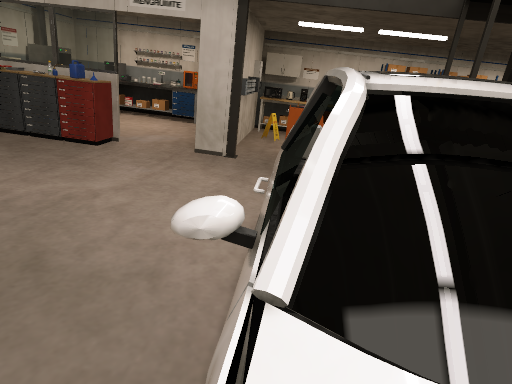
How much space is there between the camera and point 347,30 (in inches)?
256.93

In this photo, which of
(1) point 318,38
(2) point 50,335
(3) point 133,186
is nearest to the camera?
(2) point 50,335

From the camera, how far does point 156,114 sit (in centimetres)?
942.4

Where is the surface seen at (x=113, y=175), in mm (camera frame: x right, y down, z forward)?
(-1805, -209, 4120)

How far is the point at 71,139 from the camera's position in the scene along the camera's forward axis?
17.796ft

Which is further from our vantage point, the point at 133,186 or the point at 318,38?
the point at 318,38

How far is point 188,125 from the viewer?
8305 millimetres

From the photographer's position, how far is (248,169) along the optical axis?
5.07 metres

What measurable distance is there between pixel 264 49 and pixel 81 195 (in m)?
6.65

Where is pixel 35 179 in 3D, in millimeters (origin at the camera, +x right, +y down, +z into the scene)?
(-2511, -142, 3703)

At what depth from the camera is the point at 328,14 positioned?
18.317ft

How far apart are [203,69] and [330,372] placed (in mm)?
5350

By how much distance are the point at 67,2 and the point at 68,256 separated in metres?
4.78

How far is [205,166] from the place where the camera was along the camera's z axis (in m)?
4.96

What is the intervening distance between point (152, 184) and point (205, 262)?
6.005ft

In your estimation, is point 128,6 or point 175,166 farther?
point 128,6

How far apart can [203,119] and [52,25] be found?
9.447ft

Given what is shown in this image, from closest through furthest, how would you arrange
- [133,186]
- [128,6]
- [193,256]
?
1. [193,256]
2. [133,186]
3. [128,6]

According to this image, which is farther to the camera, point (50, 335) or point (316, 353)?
point (50, 335)

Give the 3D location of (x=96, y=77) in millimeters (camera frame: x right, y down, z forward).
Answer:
(-2707, -1943, 5520)

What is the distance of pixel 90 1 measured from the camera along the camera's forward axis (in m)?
5.14

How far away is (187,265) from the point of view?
2427 millimetres

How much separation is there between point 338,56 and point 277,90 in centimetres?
178.1
